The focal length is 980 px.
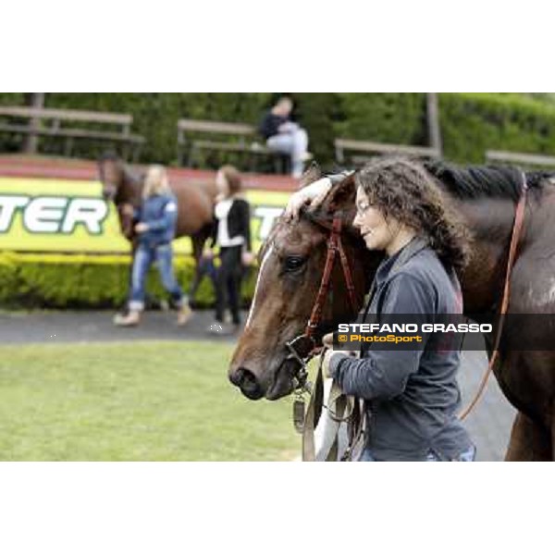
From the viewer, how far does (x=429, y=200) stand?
304 cm

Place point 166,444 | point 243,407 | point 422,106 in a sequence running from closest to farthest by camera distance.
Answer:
1. point 166,444
2. point 243,407
3. point 422,106

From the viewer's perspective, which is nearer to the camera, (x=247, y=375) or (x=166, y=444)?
(x=247, y=375)

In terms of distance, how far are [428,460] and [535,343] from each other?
787 millimetres

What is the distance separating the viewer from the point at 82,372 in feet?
26.6

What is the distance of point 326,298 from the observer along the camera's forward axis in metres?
3.30

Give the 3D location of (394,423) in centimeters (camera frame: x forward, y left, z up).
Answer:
(299, -36, -44)

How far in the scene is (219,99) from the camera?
14922mm

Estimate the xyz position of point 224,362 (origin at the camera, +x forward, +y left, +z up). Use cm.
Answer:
(893, 48, -77)

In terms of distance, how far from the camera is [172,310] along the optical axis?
11.8 meters

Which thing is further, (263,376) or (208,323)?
(208,323)

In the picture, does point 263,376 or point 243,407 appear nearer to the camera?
point 263,376

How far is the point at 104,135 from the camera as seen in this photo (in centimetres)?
1362

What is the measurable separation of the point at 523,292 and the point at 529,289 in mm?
25

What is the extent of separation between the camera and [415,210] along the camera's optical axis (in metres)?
2.99

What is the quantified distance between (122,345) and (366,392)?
6.79 metres

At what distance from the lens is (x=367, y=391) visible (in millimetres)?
2889

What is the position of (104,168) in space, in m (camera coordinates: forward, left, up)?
(10.79, 1.91, 1.20)

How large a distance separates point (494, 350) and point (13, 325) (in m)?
7.34

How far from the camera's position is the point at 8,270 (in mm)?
10672

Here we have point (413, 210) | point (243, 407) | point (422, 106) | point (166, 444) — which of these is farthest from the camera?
point (422, 106)

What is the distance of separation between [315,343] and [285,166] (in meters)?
9.50

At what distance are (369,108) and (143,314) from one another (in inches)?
233
